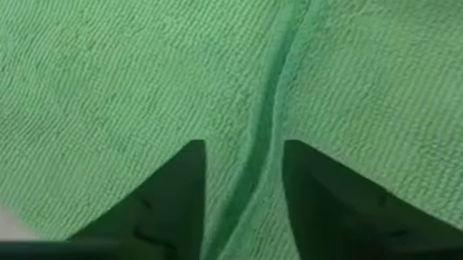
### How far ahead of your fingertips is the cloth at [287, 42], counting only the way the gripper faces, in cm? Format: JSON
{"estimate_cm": 3.9}

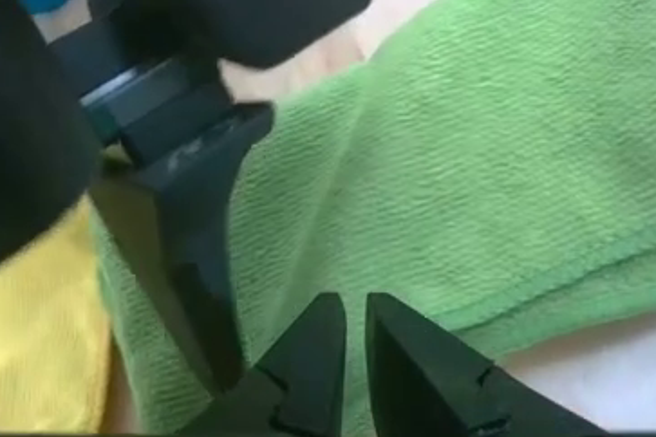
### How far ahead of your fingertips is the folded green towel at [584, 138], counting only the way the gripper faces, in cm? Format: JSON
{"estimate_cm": 4.8}

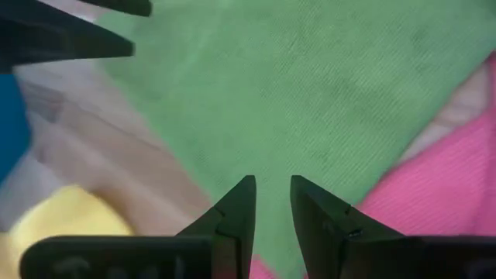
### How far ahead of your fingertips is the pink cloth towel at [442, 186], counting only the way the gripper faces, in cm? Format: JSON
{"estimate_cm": 0.9}

